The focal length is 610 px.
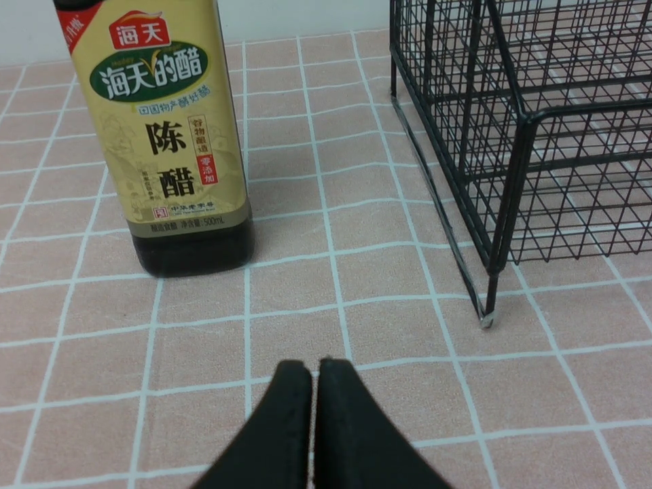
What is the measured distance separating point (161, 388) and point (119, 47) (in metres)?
0.165

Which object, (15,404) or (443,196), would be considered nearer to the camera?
(15,404)

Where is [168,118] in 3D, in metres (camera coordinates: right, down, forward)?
(-0.077, -0.061, 0.297)

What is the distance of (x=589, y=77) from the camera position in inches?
20.61

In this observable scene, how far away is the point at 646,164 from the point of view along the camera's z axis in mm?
433

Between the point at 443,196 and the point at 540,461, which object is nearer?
the point at 540,461

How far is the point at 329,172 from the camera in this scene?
0.448 m

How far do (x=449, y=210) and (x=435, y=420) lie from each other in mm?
160

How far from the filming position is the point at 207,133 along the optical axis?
0.307 meters

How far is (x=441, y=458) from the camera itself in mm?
275

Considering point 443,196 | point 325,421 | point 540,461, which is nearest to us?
point 325,421

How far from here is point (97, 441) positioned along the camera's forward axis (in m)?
0.287

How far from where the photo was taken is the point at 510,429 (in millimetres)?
285

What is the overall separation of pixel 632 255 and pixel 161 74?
0.282 metres

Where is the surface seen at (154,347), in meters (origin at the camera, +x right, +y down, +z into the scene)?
(-0.093, 0.056, 0.328)

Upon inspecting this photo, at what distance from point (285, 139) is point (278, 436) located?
416 mm

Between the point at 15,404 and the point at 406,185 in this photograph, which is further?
the point at 406,185

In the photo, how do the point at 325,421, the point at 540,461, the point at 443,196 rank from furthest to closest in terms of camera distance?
the point at 443,196 → the point at 540,461 → the point at 325,421

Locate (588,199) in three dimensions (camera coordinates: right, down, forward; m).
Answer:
(0.167, -0.029, 0.401)

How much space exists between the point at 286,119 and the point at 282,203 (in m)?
0.114

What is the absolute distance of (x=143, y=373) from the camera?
0.315 metres

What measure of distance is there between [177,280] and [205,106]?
11.7 cm

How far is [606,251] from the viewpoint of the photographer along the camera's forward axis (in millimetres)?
370
